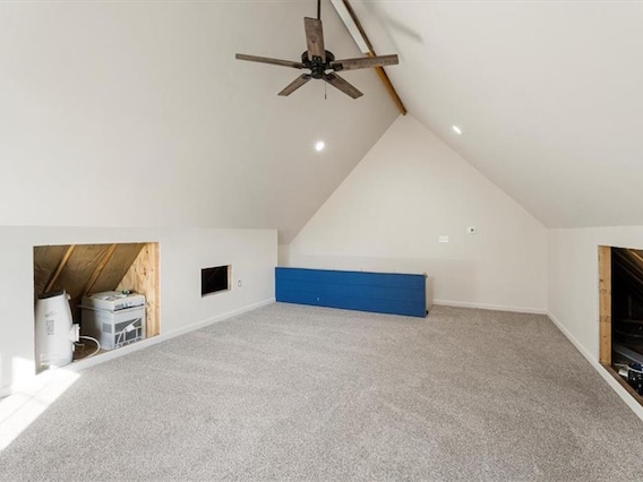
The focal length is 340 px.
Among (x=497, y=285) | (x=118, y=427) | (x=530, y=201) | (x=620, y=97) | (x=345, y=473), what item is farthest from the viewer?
(x=497, y=285)

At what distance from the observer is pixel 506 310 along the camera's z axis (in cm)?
558

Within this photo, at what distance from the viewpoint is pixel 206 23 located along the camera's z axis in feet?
8.10

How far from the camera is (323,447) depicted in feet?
6.95

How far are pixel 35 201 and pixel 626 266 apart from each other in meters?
6.25

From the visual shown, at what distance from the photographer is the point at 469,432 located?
87.9 inches

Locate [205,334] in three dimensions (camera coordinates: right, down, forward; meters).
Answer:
(-1.52, 1.23, 4.47)

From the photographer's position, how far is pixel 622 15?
3.53ft

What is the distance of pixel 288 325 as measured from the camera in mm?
4867

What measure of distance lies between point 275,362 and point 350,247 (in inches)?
139

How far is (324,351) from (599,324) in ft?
9.11

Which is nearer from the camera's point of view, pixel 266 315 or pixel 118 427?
pixel 118 427

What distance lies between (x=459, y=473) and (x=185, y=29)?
3.33m

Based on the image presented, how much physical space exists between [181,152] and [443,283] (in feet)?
15.8

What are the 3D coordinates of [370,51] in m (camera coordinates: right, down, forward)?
(0.58, -2.20, 3.88)

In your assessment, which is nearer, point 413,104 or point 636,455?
point 636,455

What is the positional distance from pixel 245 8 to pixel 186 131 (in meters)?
1.11

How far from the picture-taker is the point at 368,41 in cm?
365

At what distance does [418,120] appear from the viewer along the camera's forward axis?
5.99 m

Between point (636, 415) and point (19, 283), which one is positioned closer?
point (636, 415)

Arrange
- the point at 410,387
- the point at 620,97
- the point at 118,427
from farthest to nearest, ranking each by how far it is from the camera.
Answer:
the point at 410,387 → the point at 118,427 → the point at 620,97

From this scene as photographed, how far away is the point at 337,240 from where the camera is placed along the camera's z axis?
6.78 meters

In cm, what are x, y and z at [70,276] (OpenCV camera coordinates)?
(-293, 42, 402)
